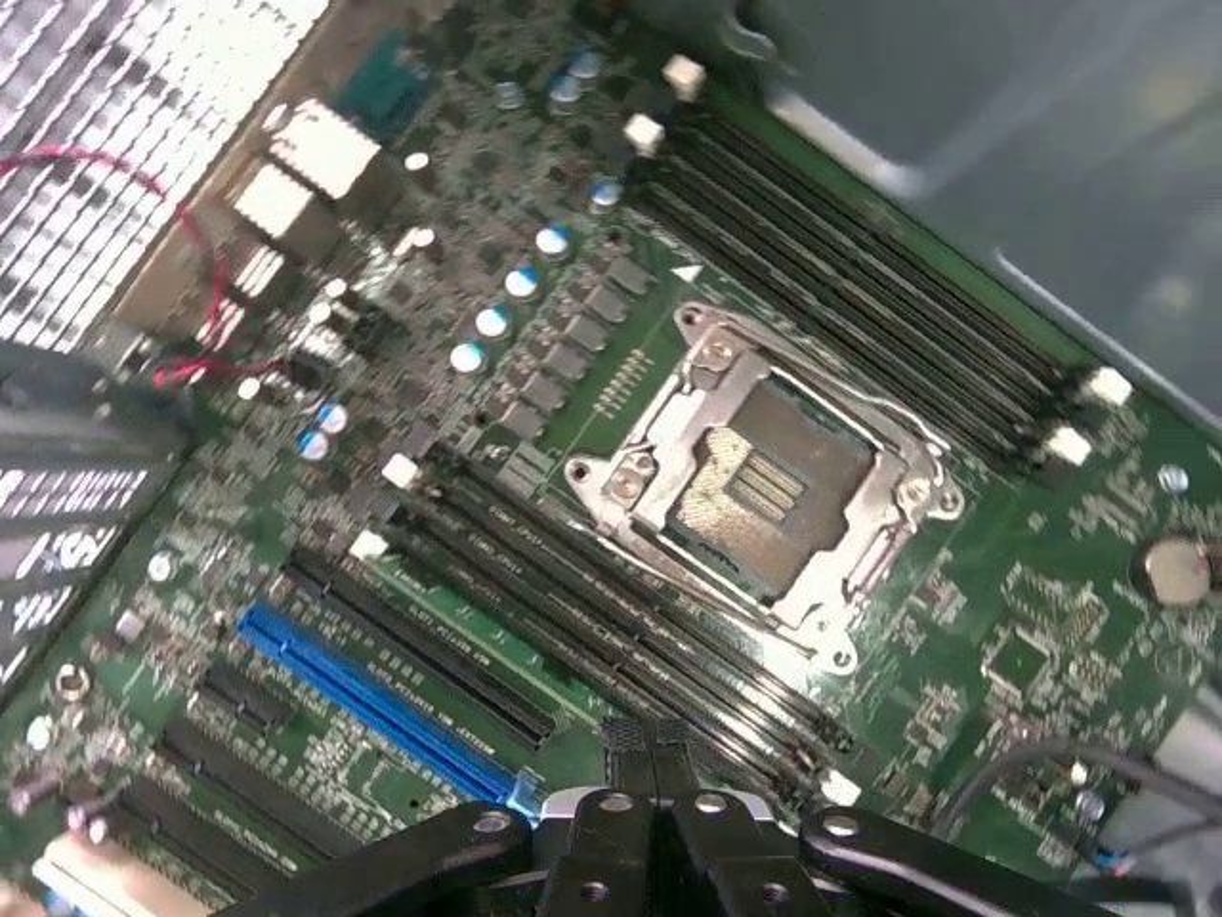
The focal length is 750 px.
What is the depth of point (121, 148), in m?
0.17
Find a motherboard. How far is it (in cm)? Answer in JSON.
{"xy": [631, 421], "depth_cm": 22.2}
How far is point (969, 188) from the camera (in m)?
0.20
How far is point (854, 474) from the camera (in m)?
0.22
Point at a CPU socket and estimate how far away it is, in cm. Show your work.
Pixel: (770, 486)
Edge pixels: (645, 410), (894, 559)
Span in pixels = sqrt((894 - 645)**2 + (559 - 410)**2) = 290 px
Actual span ~ 8.5 cm
Distance = focal length * actual span / span in pixels = 750 * 8.5 / 290 = 22.0 cm
